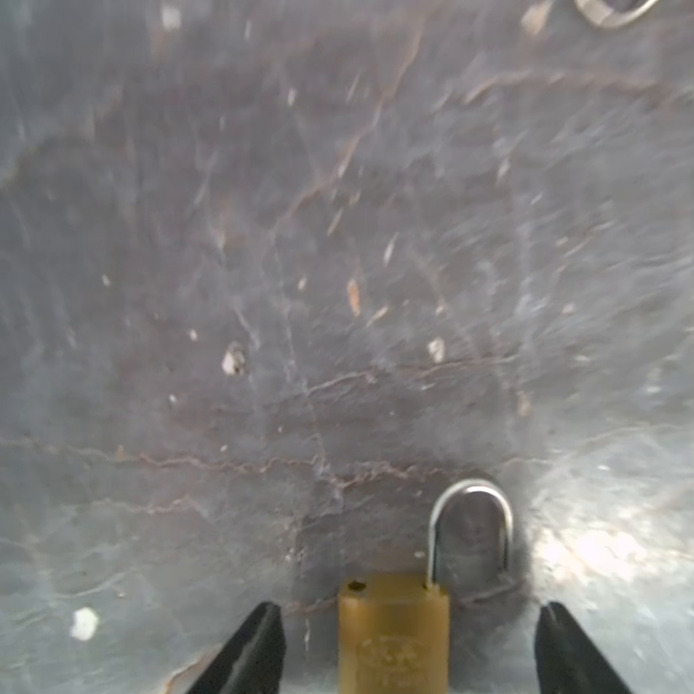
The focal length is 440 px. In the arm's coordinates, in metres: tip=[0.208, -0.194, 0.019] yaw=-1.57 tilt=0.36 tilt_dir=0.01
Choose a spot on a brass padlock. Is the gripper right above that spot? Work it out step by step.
Brass padlock: pixel (392, 641)
Going straight down, the gripper lands at: (401, 624)
Offset right in the image ≈ -0.002 m
Offset up in the image ≈ -0.003 m
Image right, in the arm's axes = (cos(yaw), sin(yaw)) = (cos(-1.57), sin(-1.57)) = (0.001, -1.000)
Image up, in the arm's axes = (-sin(yaw), cos(yaw)) = (1.000, 0.001)
Move = offset right * image right + offset up * image up = -0.002 * (0.001, -1.000) + (-0.003) * (1.000, 0.001) = (-0.003, 0.002) m
New position = tip + move = (0.208, -0.194) + (-0.003, 0.002) = (0.205, -0.192) m
Distance to move = sqrt((-0.003)^2 + 0.002^2) = 0.004 m
Lined up (within 0.02 m)? 0.004 < 0.02, so yes
